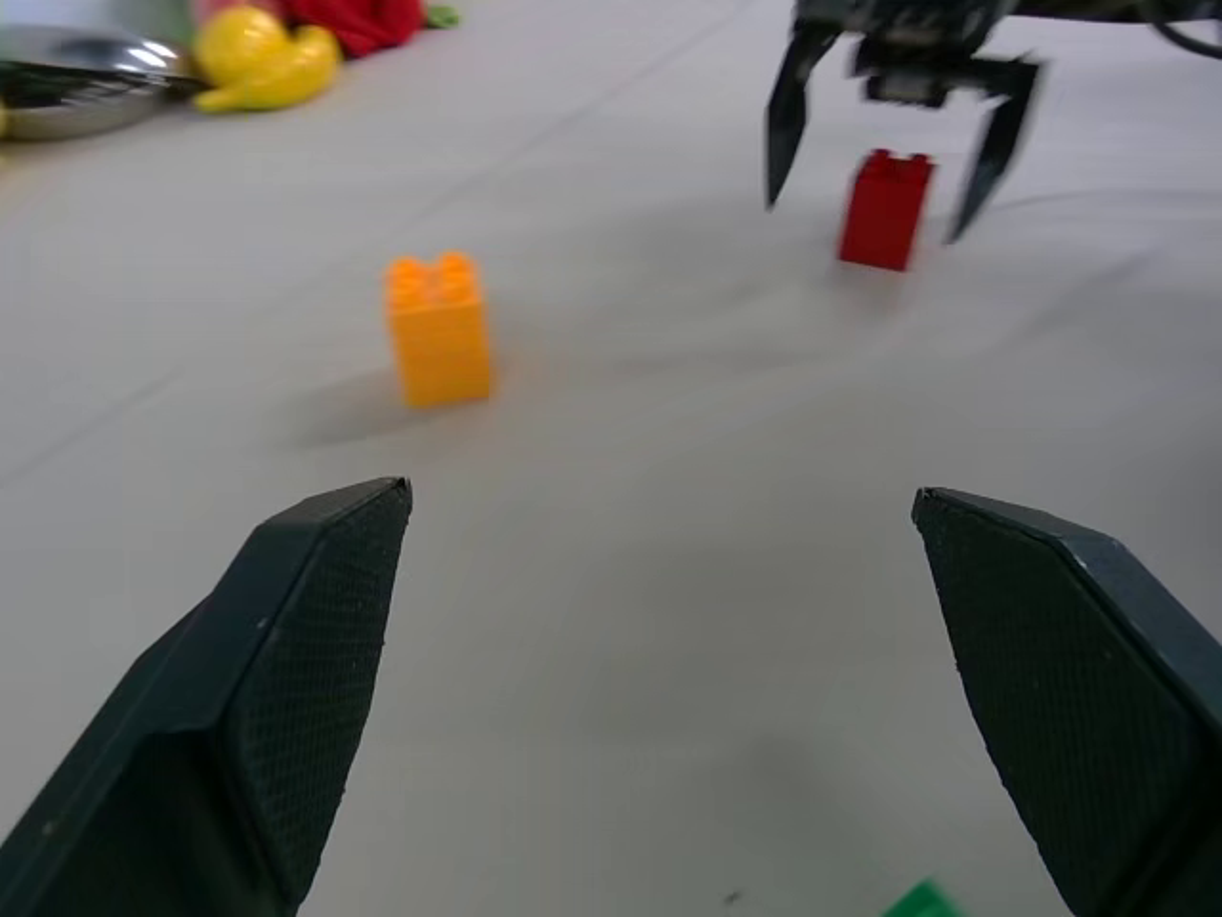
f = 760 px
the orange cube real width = 31mm
